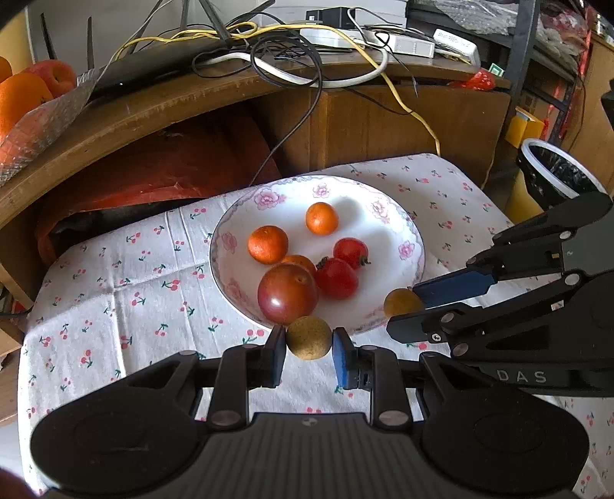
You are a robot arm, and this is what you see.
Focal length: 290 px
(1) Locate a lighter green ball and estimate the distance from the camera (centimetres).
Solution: no lighter green ball visible
